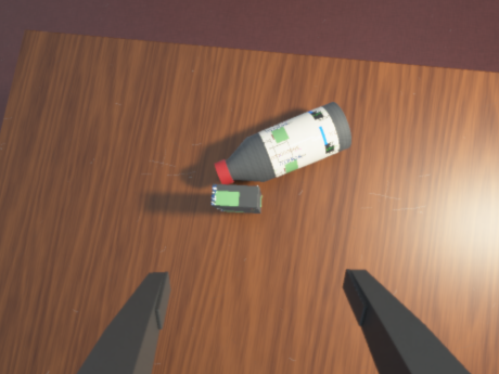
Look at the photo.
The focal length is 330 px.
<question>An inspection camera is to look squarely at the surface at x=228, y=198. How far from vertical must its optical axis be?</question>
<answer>About 0 degrees.</answer>
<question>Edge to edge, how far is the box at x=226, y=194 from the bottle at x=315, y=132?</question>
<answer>About 0.6 centimetres.</answer>
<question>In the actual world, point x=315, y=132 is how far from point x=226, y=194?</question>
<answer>About 12.0 centimetres.</answer>
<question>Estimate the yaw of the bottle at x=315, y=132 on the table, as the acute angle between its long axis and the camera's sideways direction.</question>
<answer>About 22 degrees.</answer>
